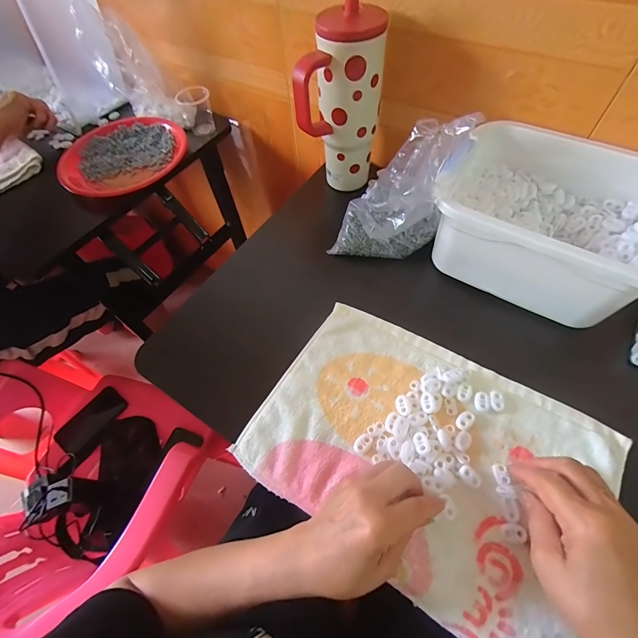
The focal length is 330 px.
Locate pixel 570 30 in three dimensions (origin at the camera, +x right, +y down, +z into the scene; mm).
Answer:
(260, -297, 349)

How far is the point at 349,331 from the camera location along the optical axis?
41.5cm

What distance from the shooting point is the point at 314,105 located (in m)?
0.469

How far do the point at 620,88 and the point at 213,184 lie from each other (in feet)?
2.437

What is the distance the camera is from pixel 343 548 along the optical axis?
0.255 meters

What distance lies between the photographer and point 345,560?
0.251 meters

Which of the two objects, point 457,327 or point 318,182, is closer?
point 457,327

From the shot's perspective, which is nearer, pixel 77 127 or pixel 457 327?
pixel 457 327

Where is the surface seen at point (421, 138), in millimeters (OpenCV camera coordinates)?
(123, -216, 402)

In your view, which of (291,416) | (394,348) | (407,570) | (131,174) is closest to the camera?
(407,570)

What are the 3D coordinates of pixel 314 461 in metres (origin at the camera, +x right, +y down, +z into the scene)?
(-0.004, 0.146, 0.337)

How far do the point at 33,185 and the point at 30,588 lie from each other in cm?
76.4

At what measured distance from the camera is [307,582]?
0.265 meters

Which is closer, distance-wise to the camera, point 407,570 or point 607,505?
point 607,505

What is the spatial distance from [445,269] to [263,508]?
44.7cm

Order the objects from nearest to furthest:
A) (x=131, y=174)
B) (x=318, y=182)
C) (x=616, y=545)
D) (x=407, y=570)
(x=616, y=545) < (x=407, y=570) < (x=318, y=182) < (x=131, y=174)

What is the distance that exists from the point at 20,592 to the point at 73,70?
39.22 inches

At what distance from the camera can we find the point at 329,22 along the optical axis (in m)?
0.404

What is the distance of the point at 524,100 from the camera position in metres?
0.413

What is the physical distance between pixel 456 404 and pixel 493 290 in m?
0.157

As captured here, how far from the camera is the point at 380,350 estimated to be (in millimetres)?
400

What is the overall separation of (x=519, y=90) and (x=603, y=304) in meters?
0.273

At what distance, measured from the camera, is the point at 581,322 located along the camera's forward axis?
394 millimetres
